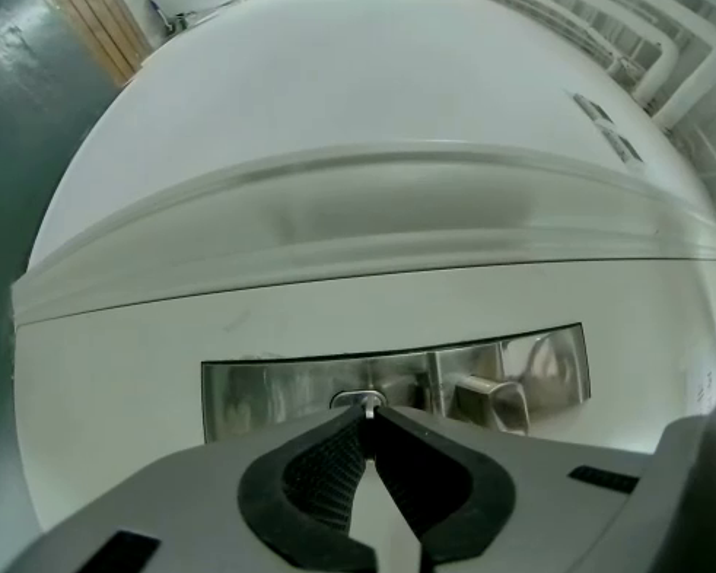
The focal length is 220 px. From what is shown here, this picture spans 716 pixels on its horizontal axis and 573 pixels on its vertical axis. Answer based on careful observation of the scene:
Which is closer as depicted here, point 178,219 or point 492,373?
point 492,373

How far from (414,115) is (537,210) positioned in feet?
0.493

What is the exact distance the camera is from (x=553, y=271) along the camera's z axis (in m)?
0.166

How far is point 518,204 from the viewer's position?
0.170 meters

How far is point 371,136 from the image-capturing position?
0.603ft

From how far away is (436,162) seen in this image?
6.80 inches

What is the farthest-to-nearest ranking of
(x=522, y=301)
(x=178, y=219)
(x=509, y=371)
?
(x=178, y=219), (x=522, y=301), (x=509, y=371)

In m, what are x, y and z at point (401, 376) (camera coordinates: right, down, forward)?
(0.030, 0.063, 0.144)

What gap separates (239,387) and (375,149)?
0.226 meters

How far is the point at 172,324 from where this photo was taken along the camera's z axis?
0.172 metres

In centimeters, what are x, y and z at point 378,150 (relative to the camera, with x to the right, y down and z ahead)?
(1.7, -11.9, 17.8)

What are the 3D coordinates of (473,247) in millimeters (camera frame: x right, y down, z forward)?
(97, -34, 173)

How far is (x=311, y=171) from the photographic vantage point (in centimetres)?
17.7

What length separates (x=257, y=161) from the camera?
0.605 feet

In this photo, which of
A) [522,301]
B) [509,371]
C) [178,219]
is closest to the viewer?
[509,371]

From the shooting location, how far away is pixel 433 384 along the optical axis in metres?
0.141

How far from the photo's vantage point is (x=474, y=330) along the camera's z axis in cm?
15.4

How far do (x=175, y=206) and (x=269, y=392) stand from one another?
200 mm

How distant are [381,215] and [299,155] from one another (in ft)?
0.306

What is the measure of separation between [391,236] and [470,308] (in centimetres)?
8.5

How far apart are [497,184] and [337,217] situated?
0.480ft

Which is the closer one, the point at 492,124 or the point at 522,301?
the point at 522,301

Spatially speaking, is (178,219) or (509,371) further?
(178,219)
